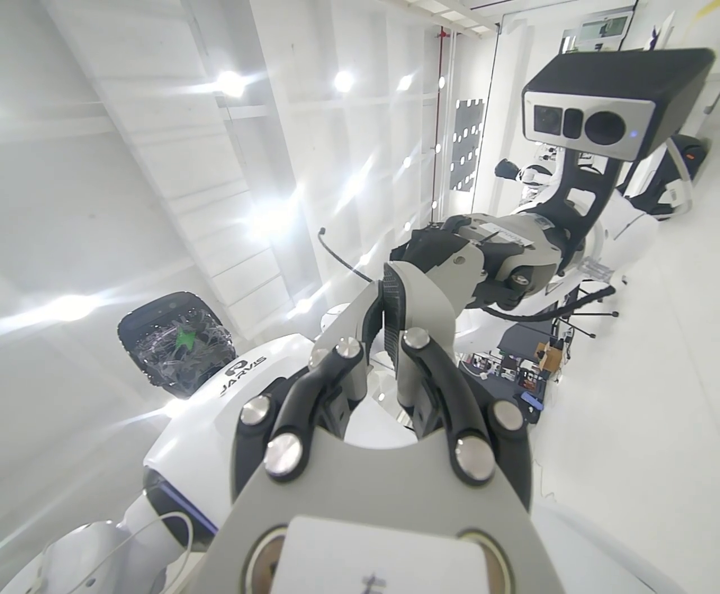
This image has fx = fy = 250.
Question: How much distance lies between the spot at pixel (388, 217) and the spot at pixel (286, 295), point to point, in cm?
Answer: roughly 303.6 centimetres

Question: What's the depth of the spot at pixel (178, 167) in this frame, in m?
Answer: roughly 3.215 metres

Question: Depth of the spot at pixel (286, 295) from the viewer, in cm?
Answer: roughly 491.9 centimetres

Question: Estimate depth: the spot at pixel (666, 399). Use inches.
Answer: roughly 57.5 inches

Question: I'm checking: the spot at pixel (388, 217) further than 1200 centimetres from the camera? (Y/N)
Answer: N

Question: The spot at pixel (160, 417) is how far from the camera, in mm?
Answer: roughly 3460 millimetres

